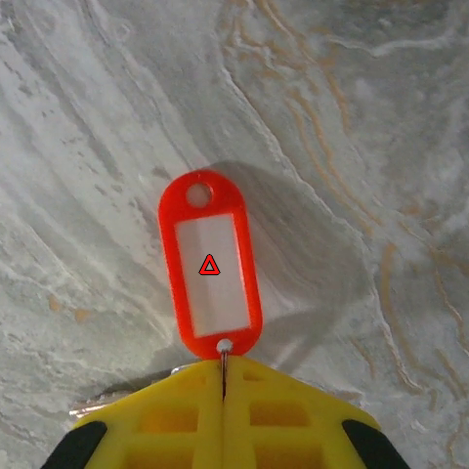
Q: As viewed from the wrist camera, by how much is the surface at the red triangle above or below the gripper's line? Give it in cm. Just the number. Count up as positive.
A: 2.3
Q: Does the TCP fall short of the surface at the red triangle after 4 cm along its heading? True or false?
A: False
